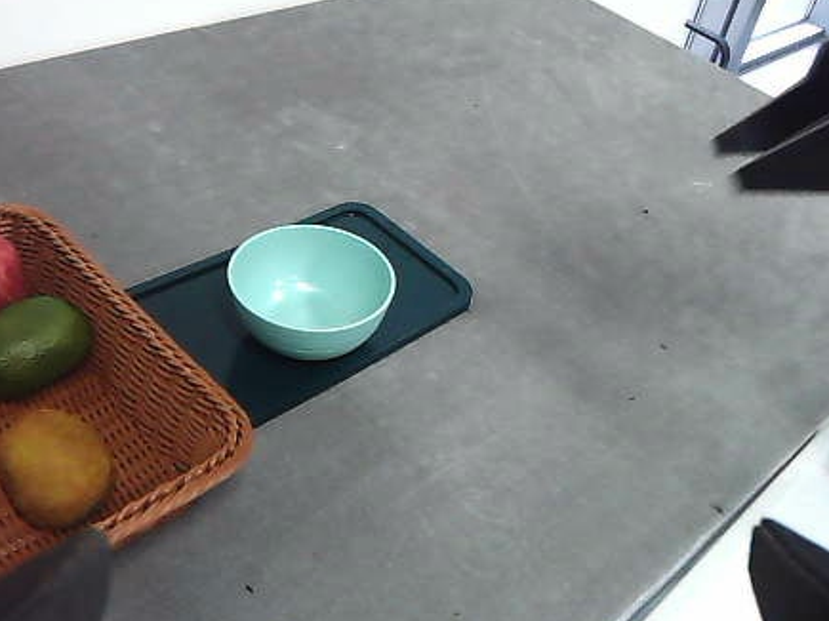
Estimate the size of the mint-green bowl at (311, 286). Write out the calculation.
Physical size: about 11.7 cm
Edge pixels: (233, 292), (393, 292)
Apparent size = 393 - 233 = 160 px
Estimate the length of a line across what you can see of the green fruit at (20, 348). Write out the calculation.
Physical size: about 5.4 cm
Edge pixels: (2, 311), (40, 387)
Apparent size = sqrt((40 - 2)^2 + (387 - 311)^2) = 85 px
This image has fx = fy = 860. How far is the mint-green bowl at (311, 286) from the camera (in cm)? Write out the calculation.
Depth = focal length * physical size / apparent size = 860 * 11.7 / 160 = 62.9 cm
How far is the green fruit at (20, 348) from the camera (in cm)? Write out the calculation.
Depth = focal length * physical size / apparent size = 860 * 5.4 / 85 = 54.6 cm
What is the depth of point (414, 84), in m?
0.99
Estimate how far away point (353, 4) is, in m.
1.11
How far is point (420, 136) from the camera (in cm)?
90.9
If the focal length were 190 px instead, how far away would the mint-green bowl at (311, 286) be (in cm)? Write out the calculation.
Depth = focal length * physical size / apparent size = 190 * 11.7 / 160 = 13.9 cm
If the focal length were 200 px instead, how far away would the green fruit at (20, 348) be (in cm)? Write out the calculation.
Depth = focal length * physical size / apparent size = 200 * 5.4 / 85 = 12.7 cm
